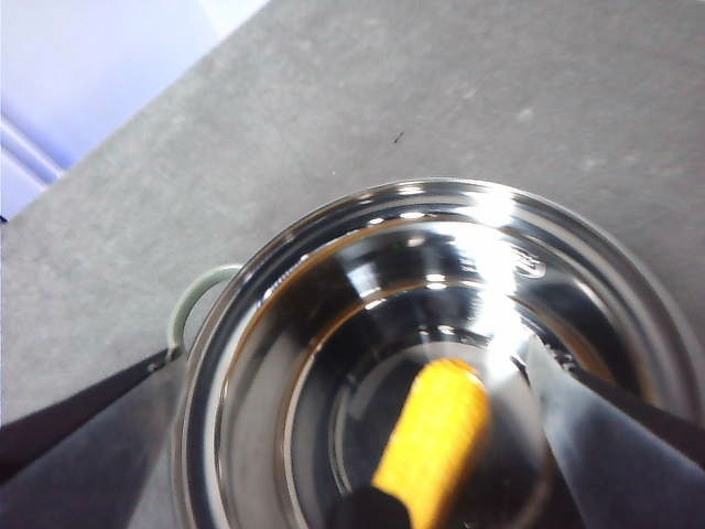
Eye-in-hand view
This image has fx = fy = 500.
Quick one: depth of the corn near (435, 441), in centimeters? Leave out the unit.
24.8
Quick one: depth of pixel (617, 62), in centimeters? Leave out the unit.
46.7
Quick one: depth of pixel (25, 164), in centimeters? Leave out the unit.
114.1
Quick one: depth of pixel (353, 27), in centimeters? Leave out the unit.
60.7
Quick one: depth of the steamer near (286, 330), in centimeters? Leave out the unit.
29.8
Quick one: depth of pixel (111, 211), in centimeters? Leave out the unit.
54.8
